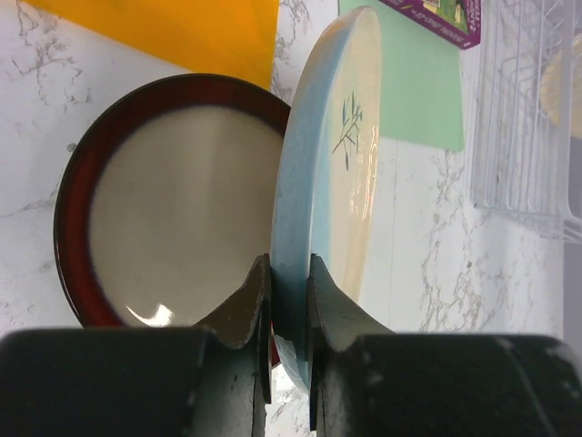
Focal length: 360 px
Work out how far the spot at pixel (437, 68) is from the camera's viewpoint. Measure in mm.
Looks like 441 millimeters.
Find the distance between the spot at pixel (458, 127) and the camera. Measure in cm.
Around 46.5 centimeters.
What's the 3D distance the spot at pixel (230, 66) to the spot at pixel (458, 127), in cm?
About 32.7 centimeters, straight-line.
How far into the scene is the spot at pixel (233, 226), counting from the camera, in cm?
The depth is 25.7 centimeters.
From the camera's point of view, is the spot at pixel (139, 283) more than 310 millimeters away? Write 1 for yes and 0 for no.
0
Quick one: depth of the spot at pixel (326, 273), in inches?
4.7 inches from the camera.
